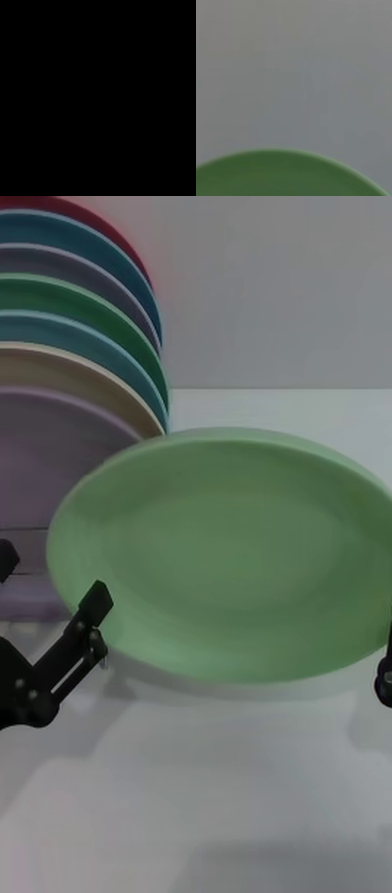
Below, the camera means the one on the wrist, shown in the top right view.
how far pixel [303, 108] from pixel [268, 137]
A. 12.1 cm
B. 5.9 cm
B.
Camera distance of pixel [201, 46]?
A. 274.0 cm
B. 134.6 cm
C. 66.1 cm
C.
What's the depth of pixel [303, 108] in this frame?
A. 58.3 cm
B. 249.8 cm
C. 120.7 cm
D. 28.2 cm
A.
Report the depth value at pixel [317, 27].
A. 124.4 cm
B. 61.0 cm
B.
